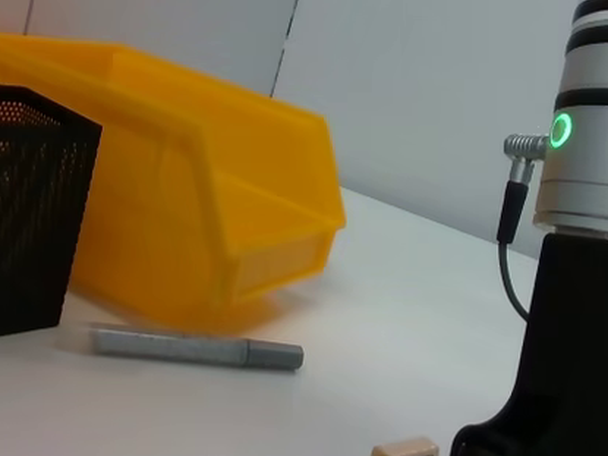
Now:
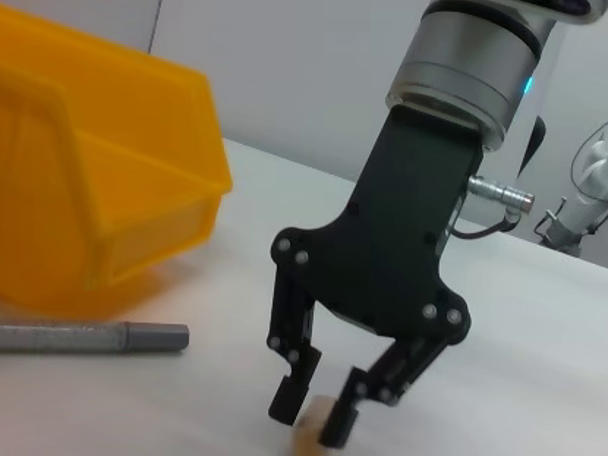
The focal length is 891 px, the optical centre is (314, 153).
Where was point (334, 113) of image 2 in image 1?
[444, 163]
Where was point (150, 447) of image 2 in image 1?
[266, 450]
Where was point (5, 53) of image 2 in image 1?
[147, 95]
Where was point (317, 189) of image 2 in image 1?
[423, 235]
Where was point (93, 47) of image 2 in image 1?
[224, 91]
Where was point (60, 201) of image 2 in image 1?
[194, 225]
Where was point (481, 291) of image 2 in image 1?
hidden
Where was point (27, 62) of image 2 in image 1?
[165, 103]
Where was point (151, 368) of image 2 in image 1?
[267, 383]
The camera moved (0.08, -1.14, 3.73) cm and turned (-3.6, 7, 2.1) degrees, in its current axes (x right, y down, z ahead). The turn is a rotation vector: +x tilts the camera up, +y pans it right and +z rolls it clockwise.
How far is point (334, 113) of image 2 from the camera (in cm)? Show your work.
In image 1: (444, 163)
Lens distortion: small
With the camera's turn undone = (444, 163) rotated by (3.6, -7, -2.1) degrees = (334, 104)
Disparity in y = 104 - 113 = -9 px, too small to triangulate
Estimated depth: about 91.3 cm
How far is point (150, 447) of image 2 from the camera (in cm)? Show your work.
In image 1: (266, 450)
Lens distortion: small
With the camera's turn undone = (266, 450) rotated by (3.6, -7, -2.1) degrees = (167, 396)
Disparity in y = 396 - 447 = -51 px
Pixels from centre = 396 - 153 = 243 px
Depth = (focal length * move down - pixels from centre * move ahead) / disparity = (891 * (-1.14) - 243 * 3.73) / (-51) = (-1015.74 - 906.39) / (-51) = -1922.13 / (-51) = 37.7 cm
